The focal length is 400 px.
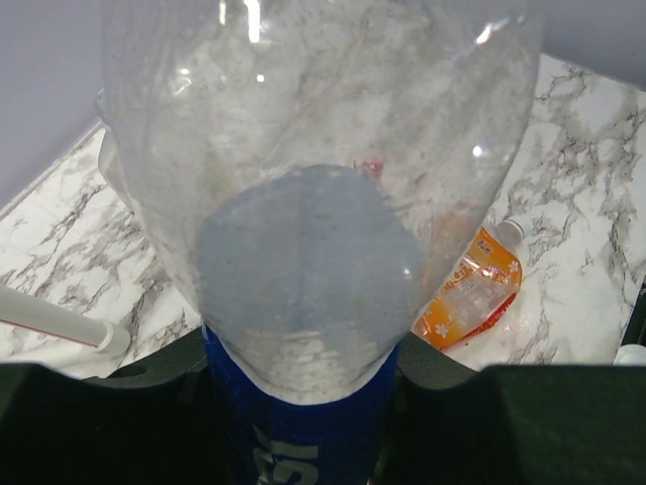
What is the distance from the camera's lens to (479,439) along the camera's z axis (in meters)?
0.037

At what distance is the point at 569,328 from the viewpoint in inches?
16.70

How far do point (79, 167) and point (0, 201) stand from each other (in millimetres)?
104

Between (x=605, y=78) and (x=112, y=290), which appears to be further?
(x=605, y=78)

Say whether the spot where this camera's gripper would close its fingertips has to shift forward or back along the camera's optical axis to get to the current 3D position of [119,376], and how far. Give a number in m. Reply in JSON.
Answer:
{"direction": "back", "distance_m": 0.078}

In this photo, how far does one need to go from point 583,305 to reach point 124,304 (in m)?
0.519

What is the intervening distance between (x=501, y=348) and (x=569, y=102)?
371 mm

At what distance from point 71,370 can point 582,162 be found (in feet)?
2.175

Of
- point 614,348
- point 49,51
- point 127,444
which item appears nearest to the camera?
point 127,444

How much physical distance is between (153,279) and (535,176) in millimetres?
490

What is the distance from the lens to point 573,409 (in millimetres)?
32

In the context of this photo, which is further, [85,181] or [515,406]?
[85,181]

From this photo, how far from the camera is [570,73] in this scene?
22.54 inches

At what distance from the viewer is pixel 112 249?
1.590ft

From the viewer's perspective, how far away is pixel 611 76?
60.6 cm

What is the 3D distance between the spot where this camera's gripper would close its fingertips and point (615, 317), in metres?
0.429

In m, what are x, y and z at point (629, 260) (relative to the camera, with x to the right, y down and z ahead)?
(0.351, 0.015, 0.453)

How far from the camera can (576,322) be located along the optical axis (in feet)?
1.399

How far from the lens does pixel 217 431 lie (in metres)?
0.084

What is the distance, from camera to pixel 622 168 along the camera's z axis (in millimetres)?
503

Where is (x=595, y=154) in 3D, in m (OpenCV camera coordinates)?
(0.352, -0.122, 0.513)

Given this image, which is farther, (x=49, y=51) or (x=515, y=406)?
(x=49, y=51)

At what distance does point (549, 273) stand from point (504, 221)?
0.257ft

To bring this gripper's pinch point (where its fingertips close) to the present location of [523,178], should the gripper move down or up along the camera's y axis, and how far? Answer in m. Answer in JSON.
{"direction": "up", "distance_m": 0.107}

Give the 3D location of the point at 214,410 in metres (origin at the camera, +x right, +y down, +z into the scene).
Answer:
(-0.023, 0.034, 0.082)

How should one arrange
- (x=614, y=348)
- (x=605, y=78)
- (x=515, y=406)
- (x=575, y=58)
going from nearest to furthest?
(x=515, y=406), (x=614, y=348), (x=605, y=78), (x=575, y=58)

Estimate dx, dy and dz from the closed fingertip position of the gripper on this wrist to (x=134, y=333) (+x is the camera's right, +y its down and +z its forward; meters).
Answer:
(-0.208, 0.078, 0.292)
